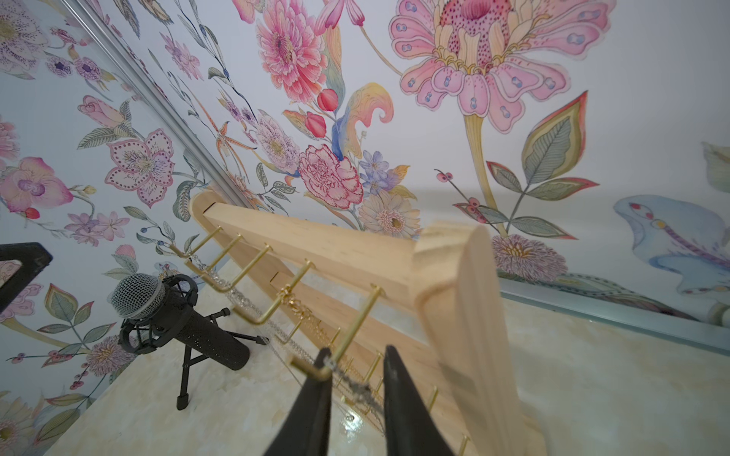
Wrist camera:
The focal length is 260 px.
From the camera's viewpoint, the closer of the point at column 396, row 412 and the point at column 410, row 129 is the point at column 396, row 412.
Measured from the camera, the point at column 392, row 138 is 30.5 cm away.
Measured from the camera, the point at column 659, row 361 is 22.9 cm away.
Of the point at column 659, row 390 and the point at column 355, row 439, the camera is farther from the point at column 355, row 439.
The Euclidean distance from the point at column 463, row 304 to the point at column 410, row 129 measures 25.3 cm.
The photo places the point at column 463, row 304 at a depth of 6.0 cm.
